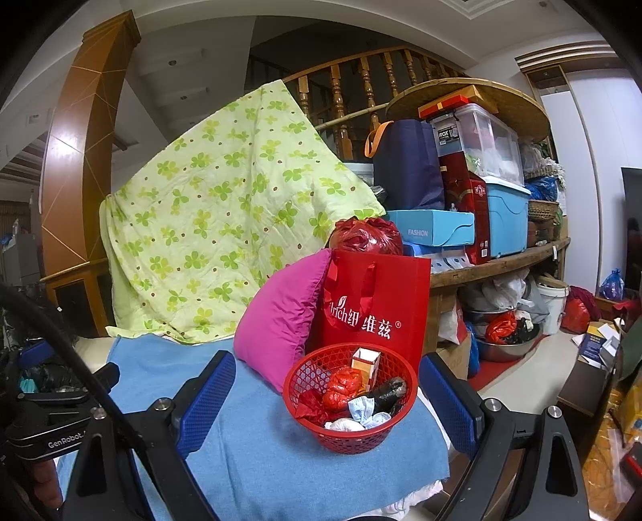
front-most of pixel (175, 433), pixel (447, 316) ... Pixel (175, 433).
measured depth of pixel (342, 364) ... 52.2 centimetres.
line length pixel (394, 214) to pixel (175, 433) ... 83.3 centimetres.
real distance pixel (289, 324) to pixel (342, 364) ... 16.5 centimetres.
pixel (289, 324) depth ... 59.4 centimetres.
